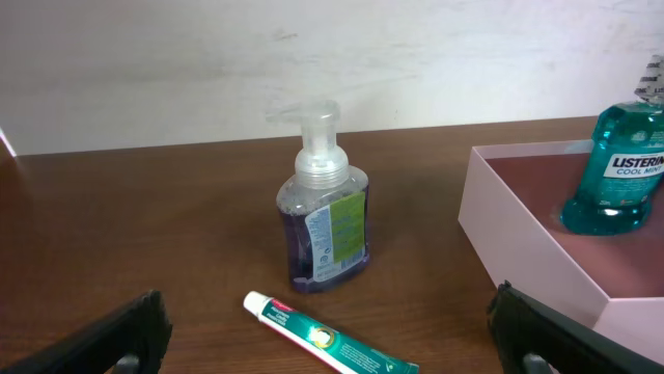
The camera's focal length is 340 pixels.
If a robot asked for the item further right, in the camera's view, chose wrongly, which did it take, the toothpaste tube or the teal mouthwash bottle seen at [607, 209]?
the toothpaste tube
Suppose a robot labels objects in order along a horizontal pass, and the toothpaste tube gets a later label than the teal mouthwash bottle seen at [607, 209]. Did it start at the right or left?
right
